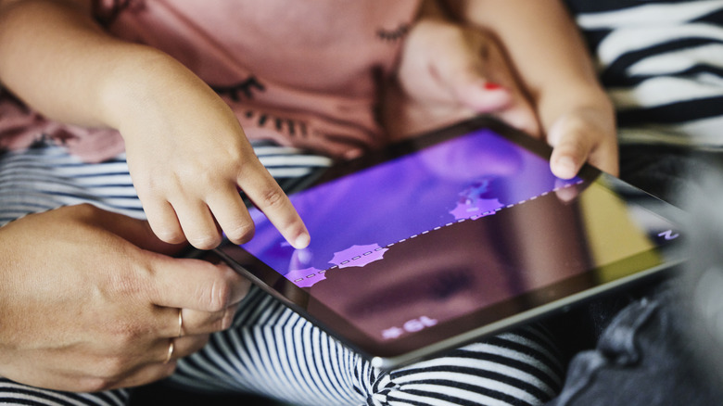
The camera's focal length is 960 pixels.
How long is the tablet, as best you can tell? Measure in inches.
8.7 inches.

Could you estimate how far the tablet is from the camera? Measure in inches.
18.2 inches.

